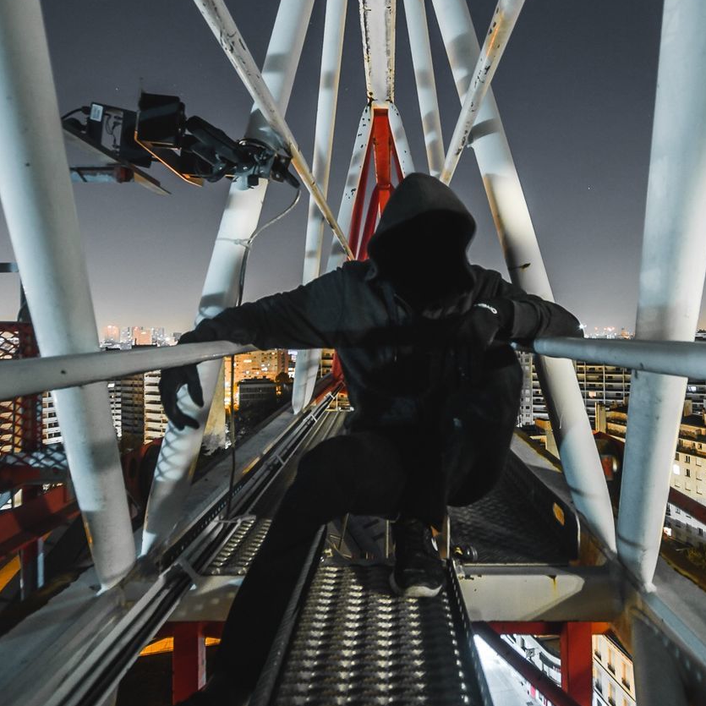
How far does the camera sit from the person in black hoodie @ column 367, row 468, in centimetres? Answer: The depth is 114.9 cm.
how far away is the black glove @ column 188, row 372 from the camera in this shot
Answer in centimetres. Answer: Roughly 136.3 cm from the viewpoint.
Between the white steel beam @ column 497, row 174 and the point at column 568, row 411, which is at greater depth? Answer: It would be the white steel beam @ column 497, row 174.
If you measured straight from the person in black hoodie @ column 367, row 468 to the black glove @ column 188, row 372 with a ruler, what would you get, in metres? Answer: It's about 0.506 m.
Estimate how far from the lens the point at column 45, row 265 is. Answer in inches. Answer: Approximately 40.7 in.
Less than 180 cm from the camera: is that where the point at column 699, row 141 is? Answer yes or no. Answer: Yes
